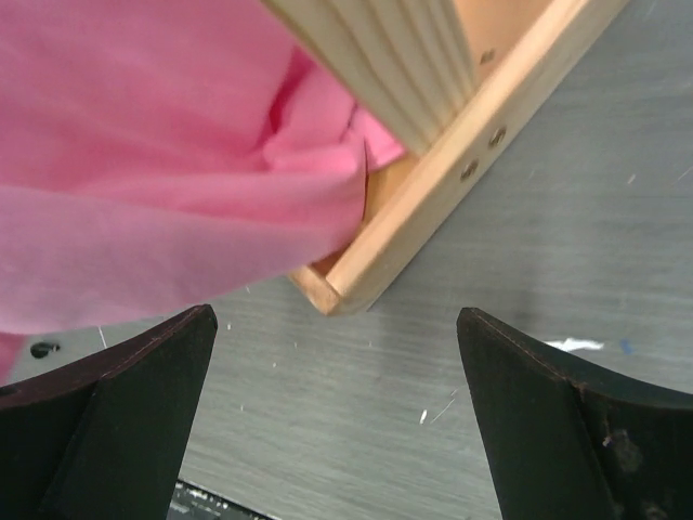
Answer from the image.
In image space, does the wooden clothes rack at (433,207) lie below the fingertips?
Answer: No.
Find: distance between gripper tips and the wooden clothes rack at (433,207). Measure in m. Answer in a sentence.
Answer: The distance separating the wooden clothes rack at (433,207) from the fingertips is 0.102 metres.
